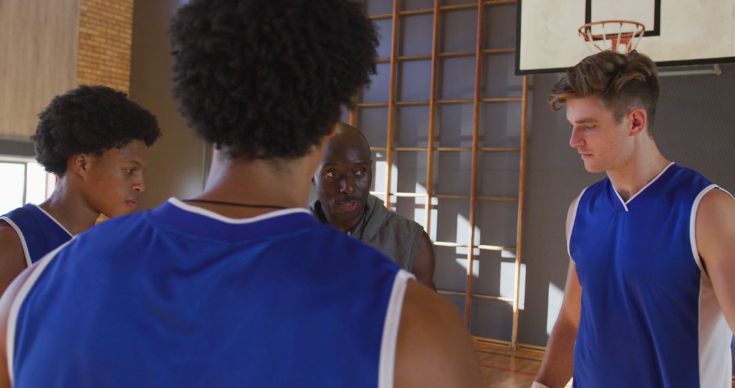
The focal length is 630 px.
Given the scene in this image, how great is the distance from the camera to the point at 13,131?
7500 millimetres

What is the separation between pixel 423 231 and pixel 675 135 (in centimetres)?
436

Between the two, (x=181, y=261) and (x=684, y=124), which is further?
(x=684, y=124)

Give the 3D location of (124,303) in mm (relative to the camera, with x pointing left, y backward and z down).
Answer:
(303, -782, 137)

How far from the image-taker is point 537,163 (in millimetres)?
6352

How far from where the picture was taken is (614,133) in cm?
192

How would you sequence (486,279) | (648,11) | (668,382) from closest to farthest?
(668,382) < (648,11) < (486,279)

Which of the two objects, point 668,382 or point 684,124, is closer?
point 668,382

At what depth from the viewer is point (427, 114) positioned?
6.99m

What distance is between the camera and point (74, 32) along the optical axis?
26.7 ft

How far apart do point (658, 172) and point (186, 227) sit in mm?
1584

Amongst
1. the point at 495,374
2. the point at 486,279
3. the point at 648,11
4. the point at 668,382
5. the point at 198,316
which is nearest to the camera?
the point at 198,316

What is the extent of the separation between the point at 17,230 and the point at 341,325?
1527mm

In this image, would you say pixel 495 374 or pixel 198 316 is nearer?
pixel 198 316

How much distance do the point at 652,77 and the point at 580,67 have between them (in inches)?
9.5

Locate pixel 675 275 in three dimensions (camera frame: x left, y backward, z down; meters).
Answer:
(-0.86, -1.74, 0.23)

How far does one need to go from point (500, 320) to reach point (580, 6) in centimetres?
323

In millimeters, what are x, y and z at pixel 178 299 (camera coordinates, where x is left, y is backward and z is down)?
(231, -766, 130)

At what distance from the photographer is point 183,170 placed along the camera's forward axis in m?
8.52

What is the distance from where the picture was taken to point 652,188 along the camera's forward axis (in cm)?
189

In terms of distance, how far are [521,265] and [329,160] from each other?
456 cm

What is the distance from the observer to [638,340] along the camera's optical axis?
1.80 metres

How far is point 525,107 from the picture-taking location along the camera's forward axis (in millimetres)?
6309
